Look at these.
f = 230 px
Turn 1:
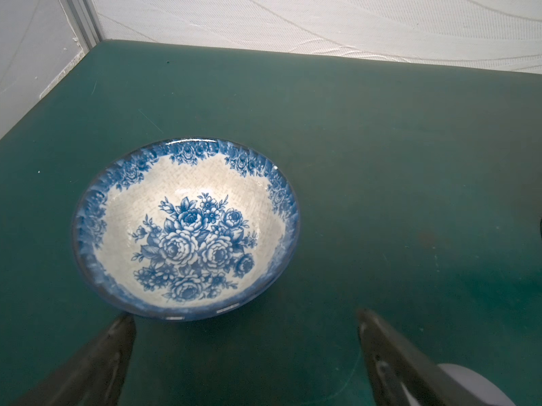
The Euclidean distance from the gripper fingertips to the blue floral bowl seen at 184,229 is 9.2 cm.
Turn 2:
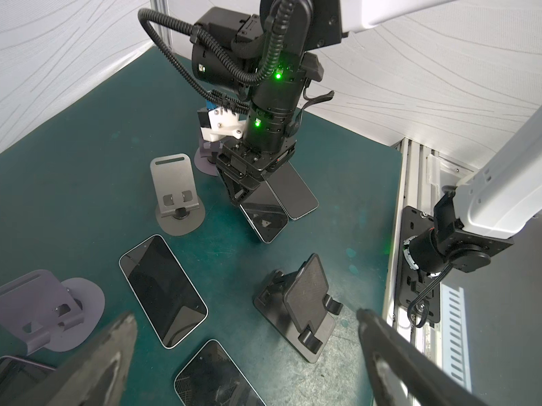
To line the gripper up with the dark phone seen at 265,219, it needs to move 3.3 cm to the right.
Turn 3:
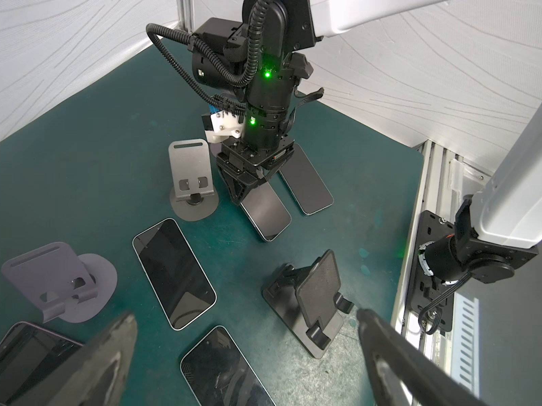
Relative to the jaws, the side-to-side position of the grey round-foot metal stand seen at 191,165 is 8.2 cm to the left.
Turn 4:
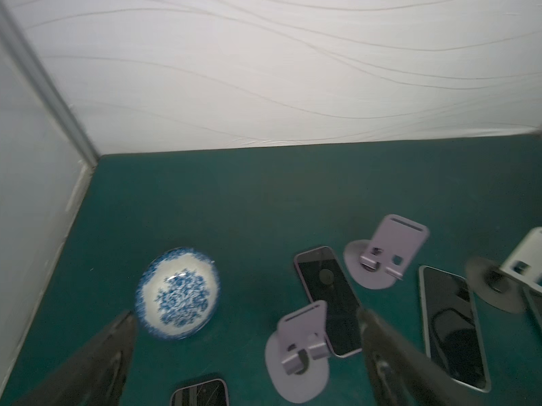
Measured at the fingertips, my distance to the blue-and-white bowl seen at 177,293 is 29.9 cm.
